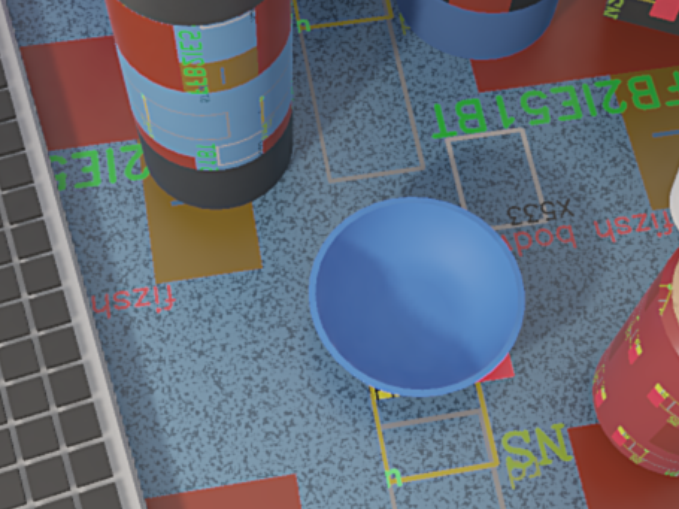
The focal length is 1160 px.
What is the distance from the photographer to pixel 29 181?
55.9 cm

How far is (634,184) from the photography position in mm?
588

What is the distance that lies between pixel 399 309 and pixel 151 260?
0.122 m

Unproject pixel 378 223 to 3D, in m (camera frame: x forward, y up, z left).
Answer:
(0.550, 0.015, -0.018)

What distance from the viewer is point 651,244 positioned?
57.4cm

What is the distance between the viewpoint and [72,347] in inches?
20.62

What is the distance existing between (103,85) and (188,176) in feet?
0.297

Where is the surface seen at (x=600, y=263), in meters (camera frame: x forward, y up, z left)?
(0.569, -0.004, -0.128)

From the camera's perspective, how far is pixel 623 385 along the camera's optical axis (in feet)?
1.599

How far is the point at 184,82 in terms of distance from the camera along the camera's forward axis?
47.3cm

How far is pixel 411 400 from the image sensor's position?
53.6 cm

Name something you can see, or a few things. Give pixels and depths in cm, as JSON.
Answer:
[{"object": "bowl", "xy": [417, 296], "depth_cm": 55.4}]

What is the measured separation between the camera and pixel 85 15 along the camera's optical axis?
24.44 inches
